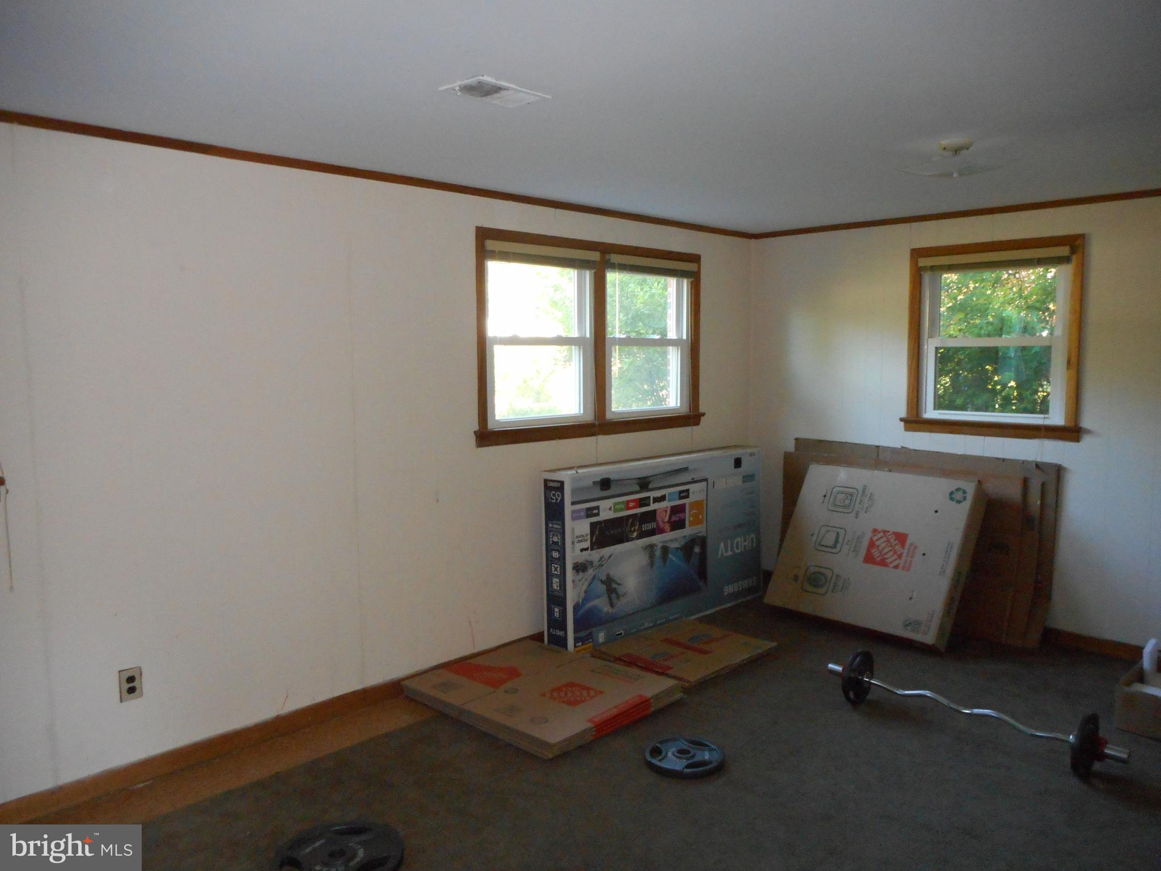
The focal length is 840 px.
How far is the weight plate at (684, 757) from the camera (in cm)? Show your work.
Edges: (644, 753), (723, 763)
True span ~ 29.9 cm
Span in pixels = sqrt((723 - 644)**2 + (763 - 753)**2) = 80 px
Depth = focal length * true span / span in pixels = 840 * 29.9 / 80 = 313.9 cm
